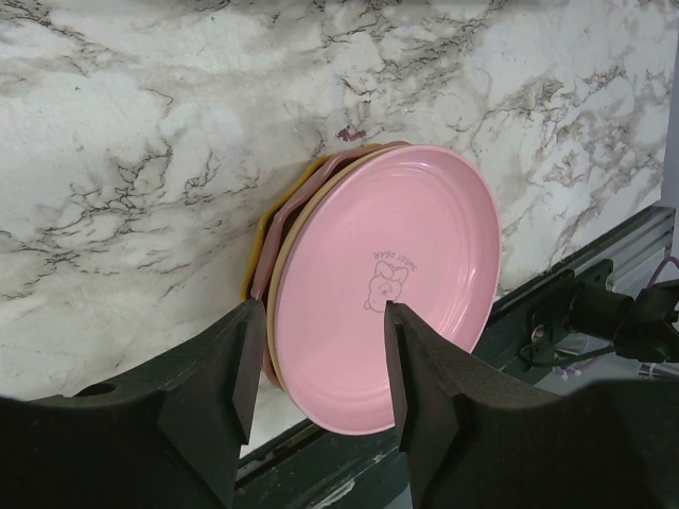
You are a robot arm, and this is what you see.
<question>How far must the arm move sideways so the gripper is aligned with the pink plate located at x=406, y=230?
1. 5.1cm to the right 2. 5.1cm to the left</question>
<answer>1.</answer>
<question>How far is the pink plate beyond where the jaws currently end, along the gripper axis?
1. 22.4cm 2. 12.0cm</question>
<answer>2.</answer>
